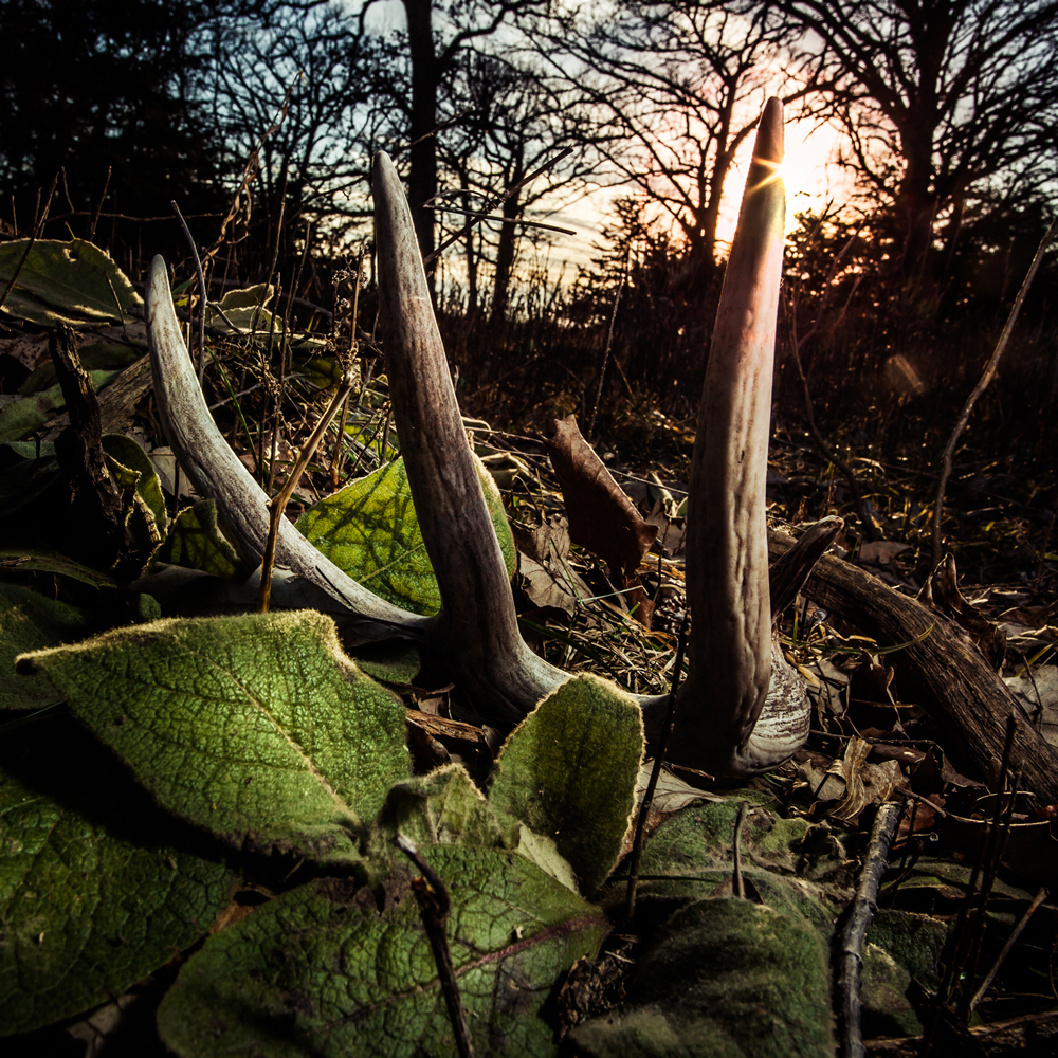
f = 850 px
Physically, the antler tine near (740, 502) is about 19.0 centimeters in length.
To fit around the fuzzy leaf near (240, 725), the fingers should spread 5.9 centimeters.
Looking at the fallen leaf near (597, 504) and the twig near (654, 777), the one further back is the fallen leaf.
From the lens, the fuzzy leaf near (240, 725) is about 22.4 centimeters away.
